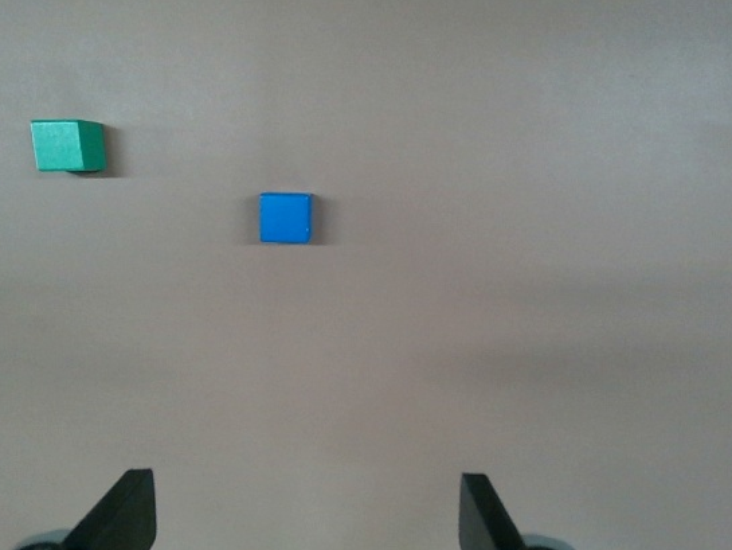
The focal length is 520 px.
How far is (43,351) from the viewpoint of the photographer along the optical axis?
0.60m

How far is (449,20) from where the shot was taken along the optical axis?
54.2 centimetres

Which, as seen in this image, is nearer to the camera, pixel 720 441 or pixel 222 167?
pixel 222 167

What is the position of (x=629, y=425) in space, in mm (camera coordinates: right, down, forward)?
(320, 183, 634)

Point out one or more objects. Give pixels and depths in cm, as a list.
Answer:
- table (306, 498): 64.7 cm

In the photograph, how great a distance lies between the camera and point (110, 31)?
0.54 m

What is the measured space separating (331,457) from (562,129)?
46.3 centimetres

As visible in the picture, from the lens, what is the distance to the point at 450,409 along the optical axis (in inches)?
24.64

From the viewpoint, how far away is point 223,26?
53.8 centimetres

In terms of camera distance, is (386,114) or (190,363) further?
(190,363)

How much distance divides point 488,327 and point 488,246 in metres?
0.09

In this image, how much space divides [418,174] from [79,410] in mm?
496

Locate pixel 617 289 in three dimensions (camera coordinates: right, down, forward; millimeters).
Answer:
(286, 17, 600)

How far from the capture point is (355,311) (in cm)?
60.0

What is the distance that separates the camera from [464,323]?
60.4 cm

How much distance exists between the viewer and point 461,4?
0.54m

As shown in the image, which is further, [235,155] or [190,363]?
[190,363]

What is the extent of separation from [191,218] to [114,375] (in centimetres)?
21.7
